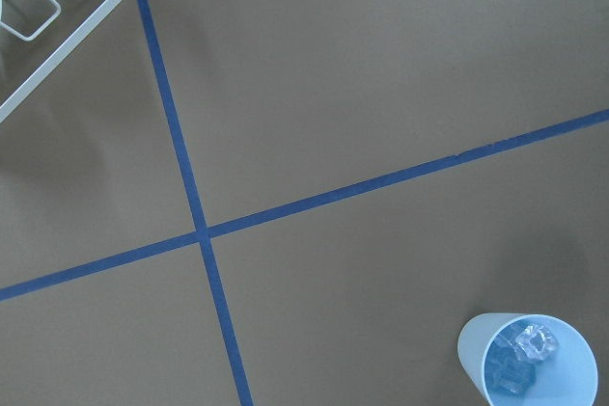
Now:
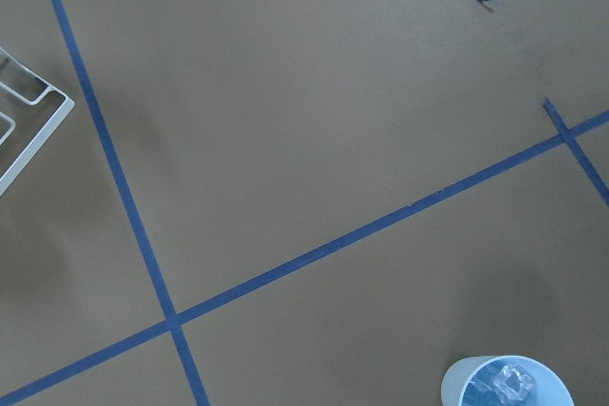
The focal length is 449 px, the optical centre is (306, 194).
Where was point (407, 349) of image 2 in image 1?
[431, 295]
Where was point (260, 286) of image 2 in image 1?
[293, 213]
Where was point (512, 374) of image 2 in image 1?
[537, 334]
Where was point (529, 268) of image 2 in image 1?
[567, 236]
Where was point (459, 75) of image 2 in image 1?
[533, 26]
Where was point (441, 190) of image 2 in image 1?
[492, 144]
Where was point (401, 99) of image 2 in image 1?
[467, 42]
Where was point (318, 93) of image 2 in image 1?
[380, 22]
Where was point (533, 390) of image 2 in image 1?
[554, 352]
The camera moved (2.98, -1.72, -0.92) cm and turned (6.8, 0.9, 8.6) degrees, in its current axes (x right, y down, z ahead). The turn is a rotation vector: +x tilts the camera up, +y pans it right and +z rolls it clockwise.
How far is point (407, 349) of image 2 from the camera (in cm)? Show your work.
Same point in image 1: (431, 295)
Lens distortion: small
Without the rotation = (431, 295) rotated by (-6.8, -0.9, -8.6) degrees = (445, 332)
Parallax in x = 445 − 407 = 38 px
Pixels from centre = 445 − 306 = 139 px
Depth = (focal length × move right − pixels from centre × move ahead) / parallax = (449 × 2.98 − 139 × (-0.92)) / 38 = (1338.02 − (-127.88)) / 38 = 1465.9 / 38 = 38.6 cm
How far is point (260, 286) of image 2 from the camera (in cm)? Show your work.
Same point in image 1: (293, 213)
Lens distortion: small
Without the rotation = (293, 213) rotated by (-6.8, -0.9, -8.6) degrees = (293, 269)
Parallax in x = 293 − 260 = 33 px
Pixels from centre = 293 − 306 = -13 px
Depth = (focal length × move right − pixels from centre × move ahead) / parallax = (449 × 2.98 − (-13) × (-0.92)) / 33 = (1338.02 − 11.96) / 33 = 1326.06 / 33 = 40.2 cm
